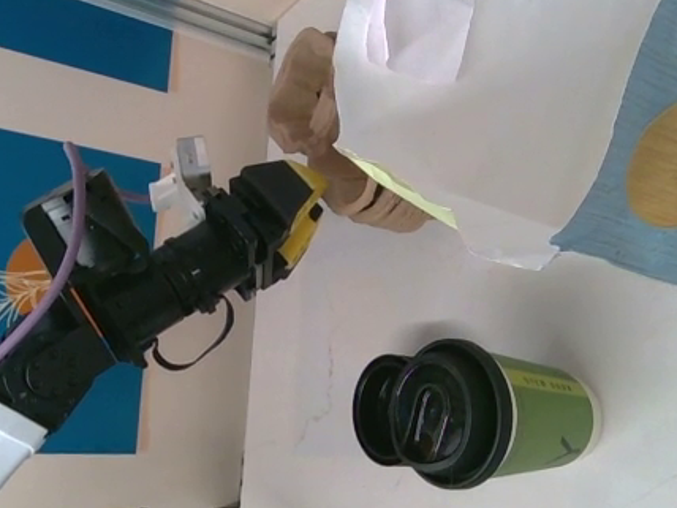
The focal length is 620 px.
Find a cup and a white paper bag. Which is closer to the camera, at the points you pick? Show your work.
Cup: at (462, 413), depth ≈ 34.5 cm
White paper bag: at (427, 41), depth ≈ 22.2 cm
Comparison: 22.2 < 34.5
Closer to the camera: white paper bag
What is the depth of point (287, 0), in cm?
89.3
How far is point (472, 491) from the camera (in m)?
0.486
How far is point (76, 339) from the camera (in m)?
0.408
